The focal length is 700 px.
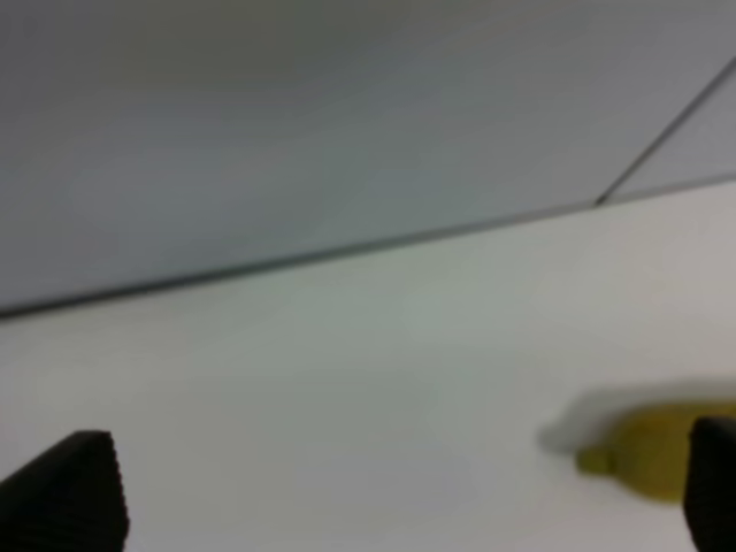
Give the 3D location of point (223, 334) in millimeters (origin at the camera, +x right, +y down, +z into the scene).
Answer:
(-86, 31, 399)

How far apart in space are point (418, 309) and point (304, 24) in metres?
0.234

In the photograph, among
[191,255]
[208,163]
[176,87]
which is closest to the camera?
[176,87]

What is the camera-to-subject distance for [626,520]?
0.365 m

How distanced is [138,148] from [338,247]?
168 millimetres

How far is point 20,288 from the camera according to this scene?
14.37 inches

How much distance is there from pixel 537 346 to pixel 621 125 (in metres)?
0.142

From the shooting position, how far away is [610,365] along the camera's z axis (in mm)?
378

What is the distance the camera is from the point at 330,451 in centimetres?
38.4

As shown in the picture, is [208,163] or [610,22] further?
[208,163]

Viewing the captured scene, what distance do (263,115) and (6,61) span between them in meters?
0.074

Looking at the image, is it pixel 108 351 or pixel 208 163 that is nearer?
pixel 208 163

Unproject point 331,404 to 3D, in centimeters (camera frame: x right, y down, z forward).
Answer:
(-2.4, 6.9, 38.8)

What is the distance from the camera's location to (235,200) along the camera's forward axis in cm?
29.1

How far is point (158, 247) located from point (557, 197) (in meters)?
0.202

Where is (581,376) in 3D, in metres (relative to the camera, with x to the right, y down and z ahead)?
(0.112, 0.052, 0.379)

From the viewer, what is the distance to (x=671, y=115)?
0.279 meters

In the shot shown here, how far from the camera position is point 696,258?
383 mm

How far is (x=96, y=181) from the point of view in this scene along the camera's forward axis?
250 mm

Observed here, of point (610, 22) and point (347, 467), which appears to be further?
point (347, 467)

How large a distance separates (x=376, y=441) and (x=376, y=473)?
0.67 inches

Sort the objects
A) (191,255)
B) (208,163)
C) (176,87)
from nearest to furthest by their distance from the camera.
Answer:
(176,87) → (208,163) → (191,255)

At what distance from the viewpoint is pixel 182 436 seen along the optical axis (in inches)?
15.42
